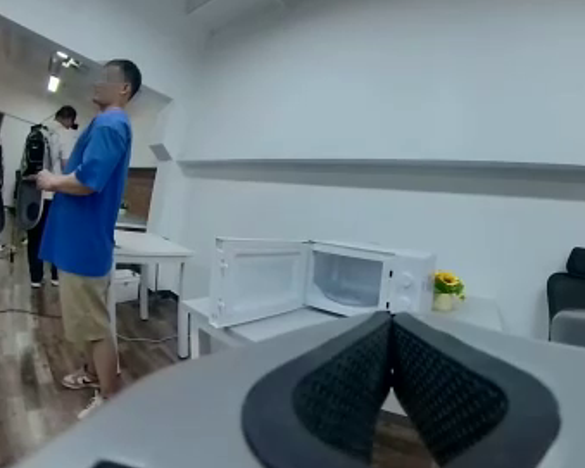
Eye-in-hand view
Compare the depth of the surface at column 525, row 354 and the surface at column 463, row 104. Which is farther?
The surface at column 463, row 104

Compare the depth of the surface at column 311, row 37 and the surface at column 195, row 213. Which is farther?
The surface at column 195, row 213

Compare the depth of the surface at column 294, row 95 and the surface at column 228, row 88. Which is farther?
The surface at column 228, row 88

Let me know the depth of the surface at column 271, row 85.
Approx. 2.02m

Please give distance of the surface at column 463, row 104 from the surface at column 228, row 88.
Approx. 2.15m

